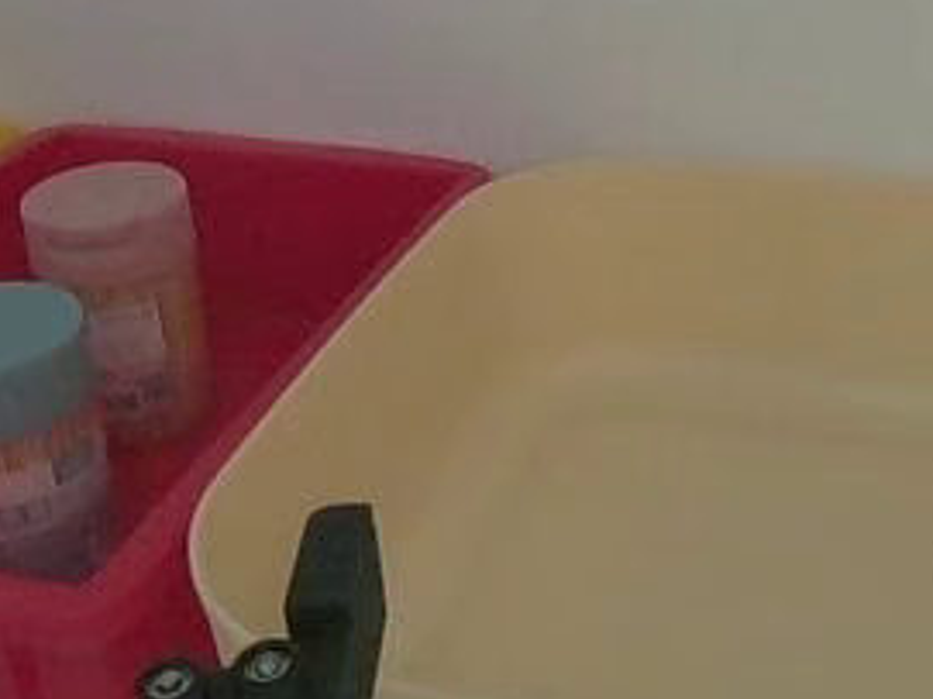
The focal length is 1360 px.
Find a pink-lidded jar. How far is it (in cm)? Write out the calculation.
Position in the image: (108, 228)
Endpoints: (96, 163), (152, 444)
Size in the image = √((152 − 96)² + (444 − 163)²) = 287 px
True size ≈ 9.0 cm
Depth = focal length × true size / size in the image = 1360 × 9.0 / 287 = 42.6 cm
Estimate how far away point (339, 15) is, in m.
0.474
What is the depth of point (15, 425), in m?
0.330
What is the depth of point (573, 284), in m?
0.460
